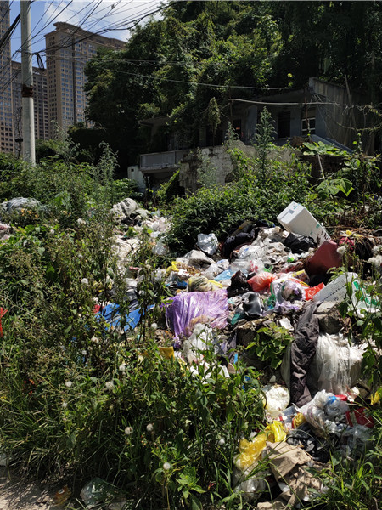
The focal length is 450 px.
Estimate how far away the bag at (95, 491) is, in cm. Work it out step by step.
Opposite edges: (80, 491), (110, 491)
True size ≈ 16.1 cm
Size in pixels = 110 − 80 = 30 px
Depth = focal length × true size ÷ size in pixels = 450 × 16.1 ÷ 30 = 241.5 cm
